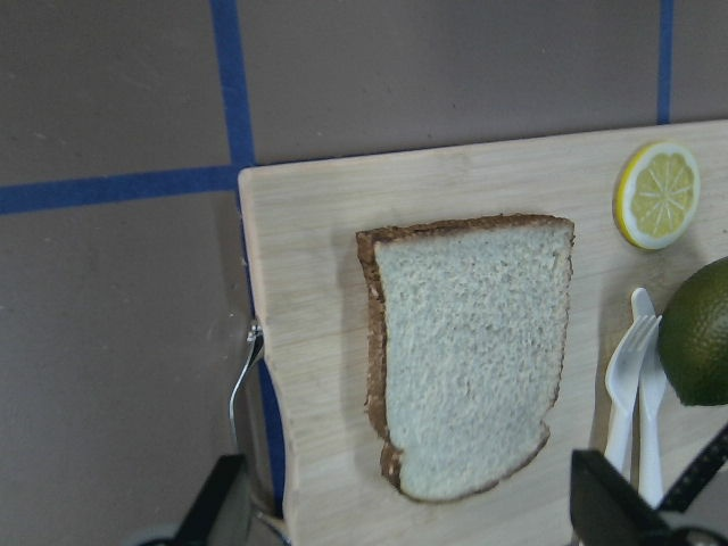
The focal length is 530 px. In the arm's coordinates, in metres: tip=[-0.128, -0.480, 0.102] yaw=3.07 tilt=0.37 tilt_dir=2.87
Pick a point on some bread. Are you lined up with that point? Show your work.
Bread: at (469, 295)
Spot straight below the gripper: (327, 376)
Offset right in the picture ≈ 0.066 m
Offset up in the picture ≈ 0.033 m
Picture right, in the arm's axes = (cos(yaw), sin(yaw)) = (cos(3.07), sin(3.07)) = (-0.997, 0.072)
Picture up, in the arm's axes = (-sin(yaw), cos(yaw)) = (-0.072, -0.997)
Move = offset right × picture right + offset up × picture up = 0.066 × (-0.997, 0.072) + 0.033 × (-0.072, -0.997) = (-0.068, -0.028) m
Target = tip + move = (-0.128, -0.480) + (-0.068, -0.028) = (-0.196, -0.508) m
Distance to move = √((-0.068)² + (-0.028)²) = 0.074 m
Lined up (within 0.02 m)? 0.074 ≥ 0.02, so no
